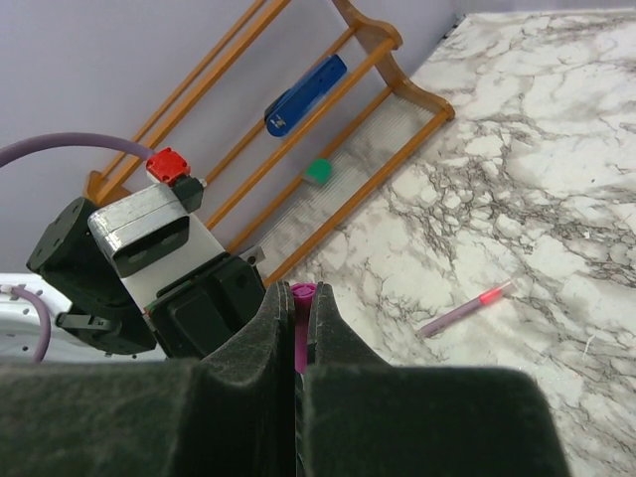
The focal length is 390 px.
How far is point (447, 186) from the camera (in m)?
0.564
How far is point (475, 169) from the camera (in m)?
0.549
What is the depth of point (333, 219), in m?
0.651
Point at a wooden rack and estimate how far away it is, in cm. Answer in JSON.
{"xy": [379, 37], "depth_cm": 59.0}
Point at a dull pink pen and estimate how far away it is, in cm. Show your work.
Pixel: (489, 297)
Endpoints: (420, 334), (513, 284)
Apparent span = √((513 − 420)² + (334 − 284)²) = 106 px
Physical span ≈ 11.9 cm
Distance from the camera = focal length × physical span ÷ apparent span = 390 × 11.9 ÷ 106 = 43.8 cm
